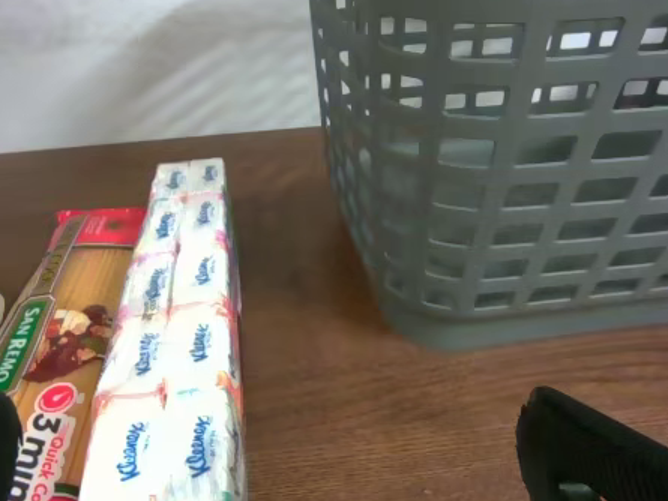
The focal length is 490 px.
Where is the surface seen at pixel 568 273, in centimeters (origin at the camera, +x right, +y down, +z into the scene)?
(12.4, 1.2, 27.3)

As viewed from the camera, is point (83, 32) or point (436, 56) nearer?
point (436, 56)

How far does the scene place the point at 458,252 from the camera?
0.250 m

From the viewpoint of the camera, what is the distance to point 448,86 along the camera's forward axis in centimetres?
18.9

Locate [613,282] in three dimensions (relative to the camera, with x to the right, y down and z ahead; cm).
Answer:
(16.0, 1.9, 29.7)

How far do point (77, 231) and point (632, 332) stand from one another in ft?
1.272

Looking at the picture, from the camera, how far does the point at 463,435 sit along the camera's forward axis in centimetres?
26.3

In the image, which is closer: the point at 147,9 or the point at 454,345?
the point at 454,345

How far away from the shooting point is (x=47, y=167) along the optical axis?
51.1 centimetres

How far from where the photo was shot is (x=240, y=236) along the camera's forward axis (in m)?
0.409

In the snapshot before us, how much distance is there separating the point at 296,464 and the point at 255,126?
43.6 cm

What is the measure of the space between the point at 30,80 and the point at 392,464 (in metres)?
0.528

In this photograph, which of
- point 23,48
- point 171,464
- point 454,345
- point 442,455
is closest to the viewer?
point 171,464

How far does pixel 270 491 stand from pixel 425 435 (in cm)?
8.5

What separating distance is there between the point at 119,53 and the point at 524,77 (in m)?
0.464

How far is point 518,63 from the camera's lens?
17.9cm

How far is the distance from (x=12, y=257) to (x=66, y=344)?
17.0 cm

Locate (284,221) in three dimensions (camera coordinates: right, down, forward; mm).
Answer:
(-45, -26, 430)

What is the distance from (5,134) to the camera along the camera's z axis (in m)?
0.526

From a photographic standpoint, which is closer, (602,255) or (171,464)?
(171,464)

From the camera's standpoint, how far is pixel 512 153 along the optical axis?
0.207 m

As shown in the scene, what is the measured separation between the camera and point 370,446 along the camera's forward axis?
25.5 centimetres

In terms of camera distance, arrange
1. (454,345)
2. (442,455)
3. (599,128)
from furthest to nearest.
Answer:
(454,345) > (442,455) > (599,128)
